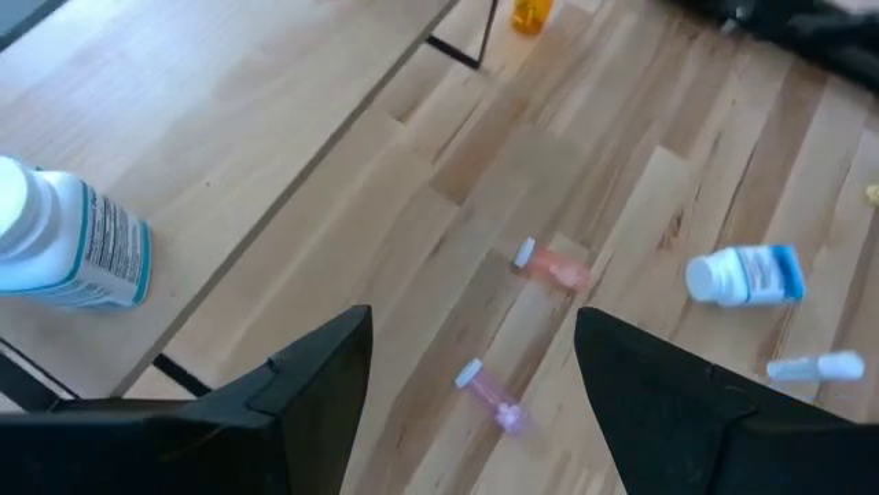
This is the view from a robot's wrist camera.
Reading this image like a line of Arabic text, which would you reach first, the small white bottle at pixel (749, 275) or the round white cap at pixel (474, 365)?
The small white bottle

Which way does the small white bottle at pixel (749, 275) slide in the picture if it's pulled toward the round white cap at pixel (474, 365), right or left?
Left

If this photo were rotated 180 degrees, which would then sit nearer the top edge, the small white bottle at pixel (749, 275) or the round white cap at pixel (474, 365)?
The round white cap

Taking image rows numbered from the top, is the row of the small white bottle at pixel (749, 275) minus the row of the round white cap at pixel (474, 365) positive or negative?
Negative

